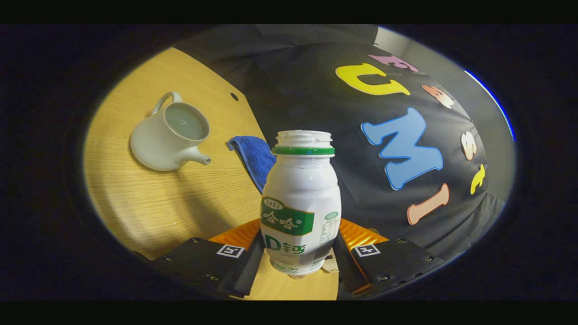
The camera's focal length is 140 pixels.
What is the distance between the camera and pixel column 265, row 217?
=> The picture puts pixel column 265, row 217 at a depth of 9.1 centimetres.
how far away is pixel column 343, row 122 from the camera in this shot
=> Pixel column 343, row 122 appears at a camera distance of 45.9 centimetres.
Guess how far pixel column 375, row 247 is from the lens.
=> The depth at pixel column 375, row 247 is 6.4 centimetres.
